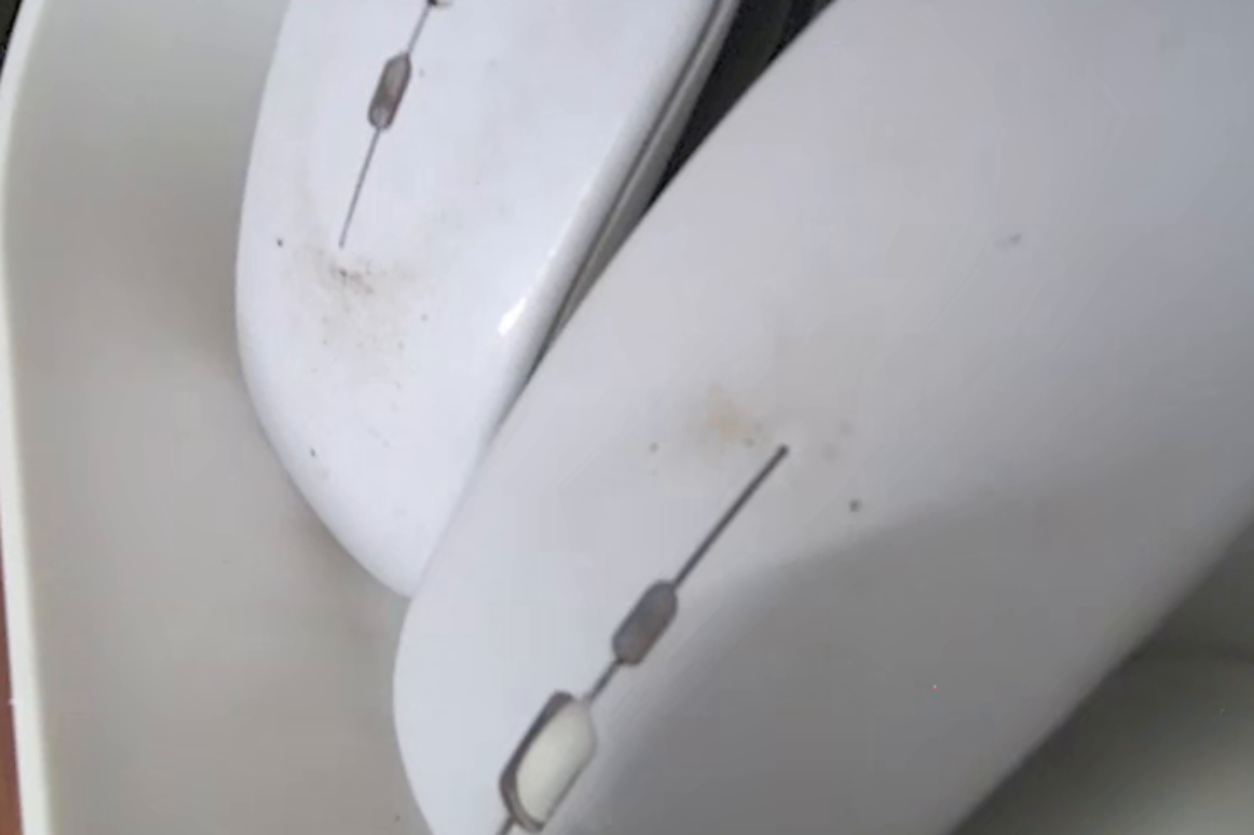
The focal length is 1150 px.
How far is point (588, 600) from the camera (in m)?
0.109
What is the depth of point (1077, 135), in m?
0.090
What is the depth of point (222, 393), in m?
0.182
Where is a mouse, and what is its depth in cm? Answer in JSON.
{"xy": [1053, 243], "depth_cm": 8.9}
